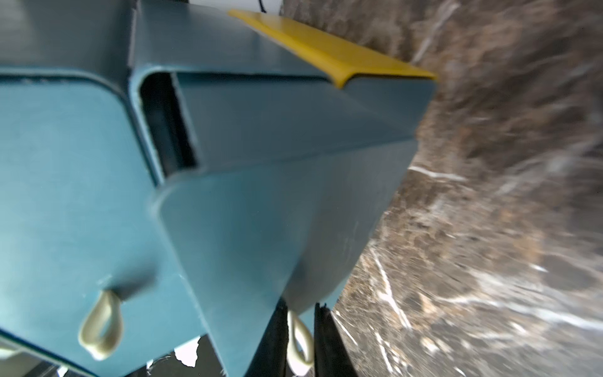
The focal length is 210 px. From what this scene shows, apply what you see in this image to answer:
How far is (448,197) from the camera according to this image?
0.442 feet

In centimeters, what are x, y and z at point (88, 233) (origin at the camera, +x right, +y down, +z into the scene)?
(-7.5, 1.3, 7.5)

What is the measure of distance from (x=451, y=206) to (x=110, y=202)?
0.174 meters

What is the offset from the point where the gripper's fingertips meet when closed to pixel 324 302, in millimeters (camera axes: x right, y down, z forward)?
(15, 11, 35)

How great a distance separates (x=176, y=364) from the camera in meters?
0.517

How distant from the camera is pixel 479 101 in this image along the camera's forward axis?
0.111m

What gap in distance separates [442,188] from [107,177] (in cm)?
17.0

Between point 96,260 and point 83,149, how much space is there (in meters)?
0.048

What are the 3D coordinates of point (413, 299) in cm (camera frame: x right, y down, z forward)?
(9.6, 8.3, 17.7)

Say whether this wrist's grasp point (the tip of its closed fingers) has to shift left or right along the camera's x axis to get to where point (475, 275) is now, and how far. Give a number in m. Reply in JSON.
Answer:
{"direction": "right", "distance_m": 0.109}

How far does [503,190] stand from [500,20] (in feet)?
0.248

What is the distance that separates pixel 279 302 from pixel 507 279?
0.413 feet

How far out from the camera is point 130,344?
13.2cm

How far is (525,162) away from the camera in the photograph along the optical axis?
0.330 feet

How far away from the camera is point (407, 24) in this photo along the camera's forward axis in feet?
0.443

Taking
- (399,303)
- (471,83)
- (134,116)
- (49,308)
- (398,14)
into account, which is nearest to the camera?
(134,116)

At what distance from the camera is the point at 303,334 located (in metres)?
0.093

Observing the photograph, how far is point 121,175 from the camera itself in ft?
0.224

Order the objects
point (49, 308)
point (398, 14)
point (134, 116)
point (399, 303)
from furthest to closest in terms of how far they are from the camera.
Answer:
1. point (399, 303)
2. point (398, 14)
3. point (49, 308)
4. point (134, 116)

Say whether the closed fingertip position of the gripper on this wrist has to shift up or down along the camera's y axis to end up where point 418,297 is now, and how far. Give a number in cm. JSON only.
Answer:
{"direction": "down", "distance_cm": 2.8}

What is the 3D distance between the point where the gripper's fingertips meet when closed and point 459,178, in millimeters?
118

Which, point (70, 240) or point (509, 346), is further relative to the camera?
point (509, 346)

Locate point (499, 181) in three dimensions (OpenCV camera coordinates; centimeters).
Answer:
(10.6, -0.6, 11.1)

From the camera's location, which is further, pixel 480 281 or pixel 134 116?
pixel 480 281

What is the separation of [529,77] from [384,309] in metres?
0.197

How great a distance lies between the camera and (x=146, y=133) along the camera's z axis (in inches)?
2.48

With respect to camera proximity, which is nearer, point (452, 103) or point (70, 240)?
point (70, 240)
